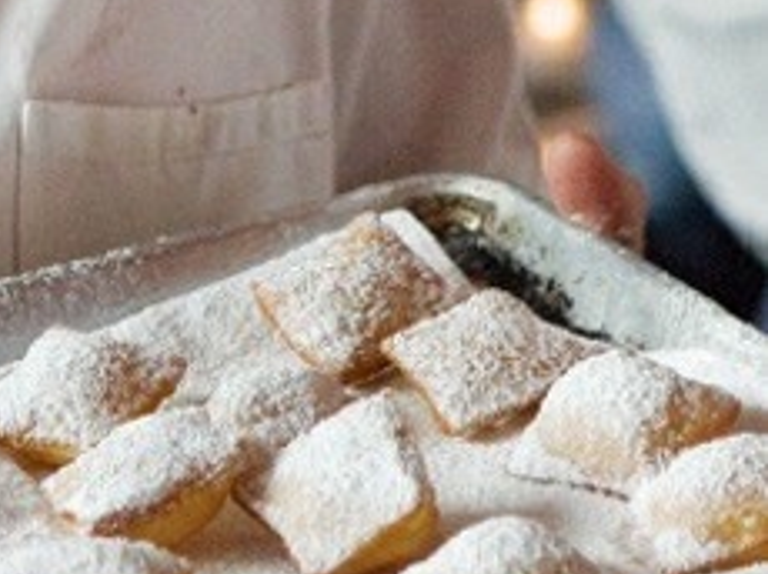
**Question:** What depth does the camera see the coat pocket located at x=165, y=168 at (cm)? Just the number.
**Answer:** 152.6

